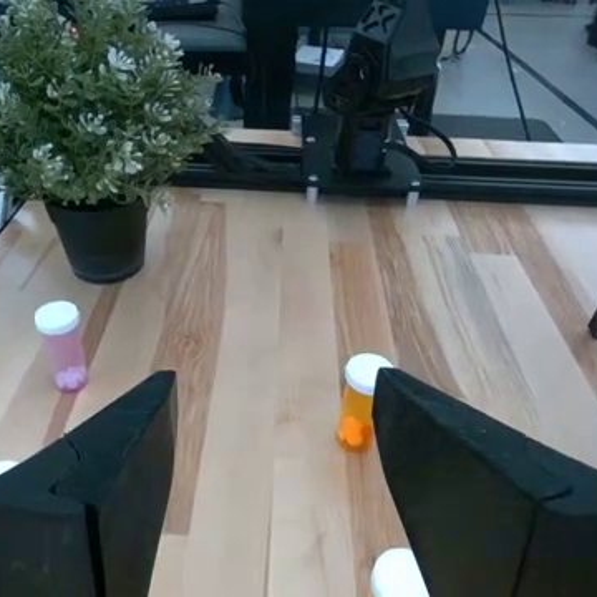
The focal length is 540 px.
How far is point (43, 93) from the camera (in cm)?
35.6
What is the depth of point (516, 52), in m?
3.87
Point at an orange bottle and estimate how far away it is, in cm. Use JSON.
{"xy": [365, 364], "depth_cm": 30.3}
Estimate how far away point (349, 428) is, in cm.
32.5
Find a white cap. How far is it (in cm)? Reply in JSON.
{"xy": [57, 315], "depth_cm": 33.6}
